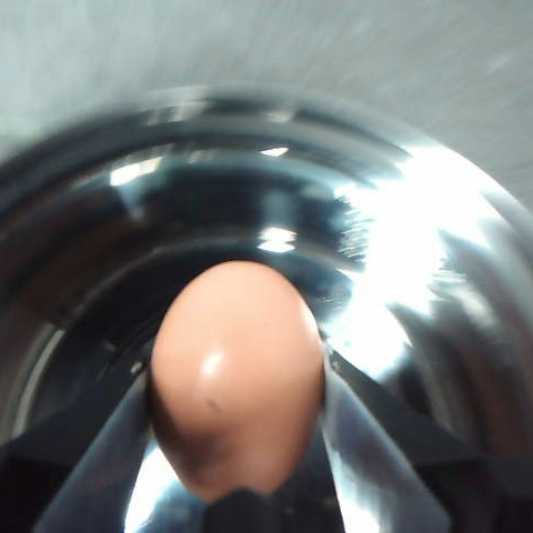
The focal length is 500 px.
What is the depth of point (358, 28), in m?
0.381
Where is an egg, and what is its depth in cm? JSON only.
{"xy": [235, 388], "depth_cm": 10.0}
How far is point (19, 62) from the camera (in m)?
0.391
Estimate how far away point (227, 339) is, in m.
0.105
